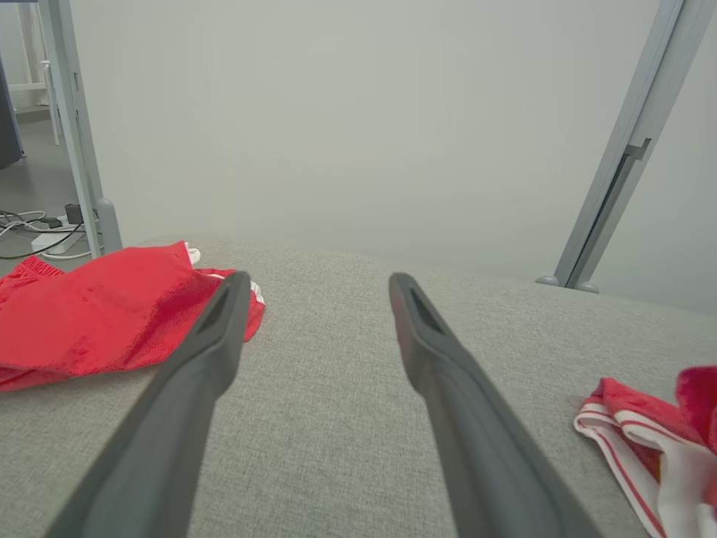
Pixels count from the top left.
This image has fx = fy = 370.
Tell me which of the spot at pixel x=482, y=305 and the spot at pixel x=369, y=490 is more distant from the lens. The spot at pixel x=482, y=305.
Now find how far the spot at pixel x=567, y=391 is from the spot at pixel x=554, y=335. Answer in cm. 7.1 centimetres.
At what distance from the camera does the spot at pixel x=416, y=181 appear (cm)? 67.2 centimetres.
